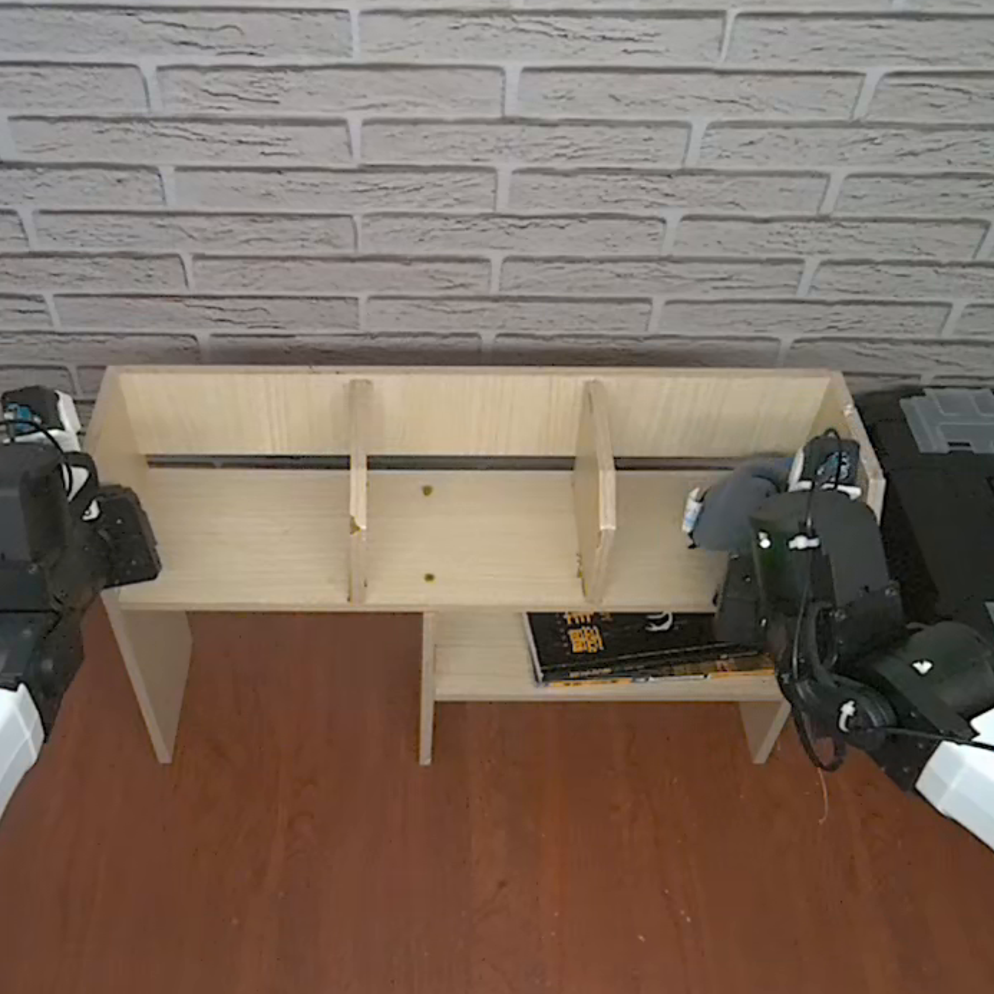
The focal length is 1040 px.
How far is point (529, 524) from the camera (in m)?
0.86
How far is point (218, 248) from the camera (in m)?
1.02
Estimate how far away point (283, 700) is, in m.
1.05
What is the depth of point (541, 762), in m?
1.01
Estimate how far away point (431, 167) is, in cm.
95.8
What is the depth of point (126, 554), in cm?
72.9
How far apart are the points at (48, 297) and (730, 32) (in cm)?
69.3
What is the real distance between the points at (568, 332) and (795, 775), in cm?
50.7
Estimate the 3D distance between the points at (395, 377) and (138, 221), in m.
0.37
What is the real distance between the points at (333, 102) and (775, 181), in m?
0.41
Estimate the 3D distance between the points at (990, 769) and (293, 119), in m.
0.77
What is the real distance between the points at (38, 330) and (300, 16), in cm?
44.1
